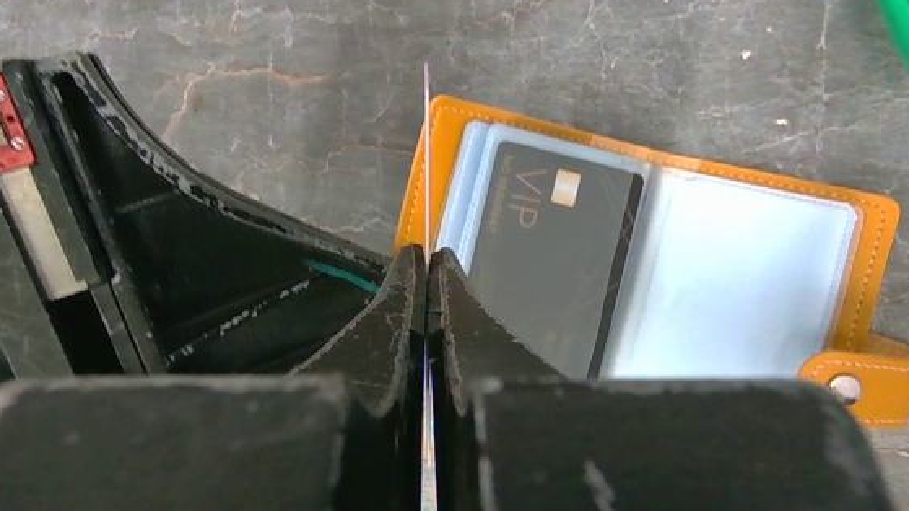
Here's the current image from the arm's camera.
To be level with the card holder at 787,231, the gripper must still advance 3.3 cm.
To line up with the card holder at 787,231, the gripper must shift right.
